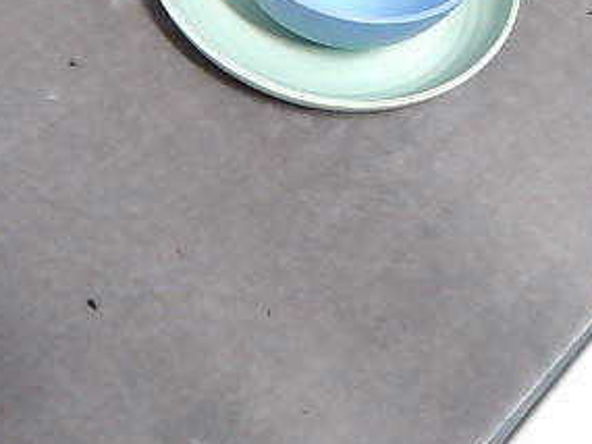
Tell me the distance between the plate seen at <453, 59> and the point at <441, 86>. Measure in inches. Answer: 1.4 in.
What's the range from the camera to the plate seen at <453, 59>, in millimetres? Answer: 487 mm.
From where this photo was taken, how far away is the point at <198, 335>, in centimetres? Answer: 40.3 cm.
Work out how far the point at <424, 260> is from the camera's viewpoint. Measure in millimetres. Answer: 436 mm.
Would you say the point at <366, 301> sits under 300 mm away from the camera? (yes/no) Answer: No.
